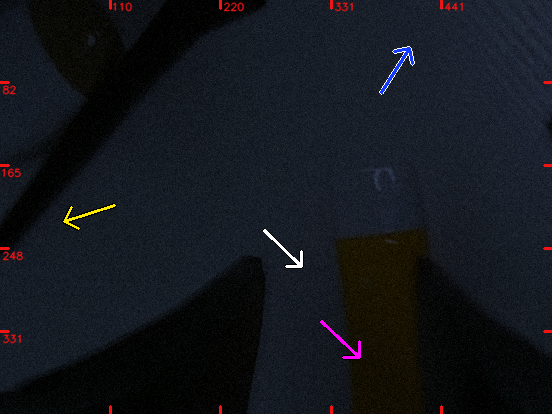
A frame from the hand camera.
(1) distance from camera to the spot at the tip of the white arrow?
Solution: 26.8 cm
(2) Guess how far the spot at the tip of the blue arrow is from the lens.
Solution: 24.7 cm
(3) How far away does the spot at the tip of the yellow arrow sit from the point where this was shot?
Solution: 31.8 cm
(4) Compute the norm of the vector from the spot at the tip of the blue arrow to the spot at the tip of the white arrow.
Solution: 10.0 cm
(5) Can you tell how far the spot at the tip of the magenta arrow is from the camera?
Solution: 24.2 cm
